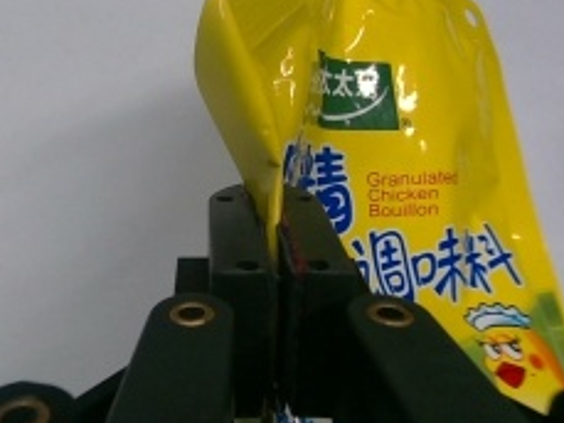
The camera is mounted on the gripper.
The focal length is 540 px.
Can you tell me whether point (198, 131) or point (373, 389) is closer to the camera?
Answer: point (373, 389)
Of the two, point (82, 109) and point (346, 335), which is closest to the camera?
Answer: point (346, 335)
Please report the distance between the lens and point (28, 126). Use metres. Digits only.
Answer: 0.186
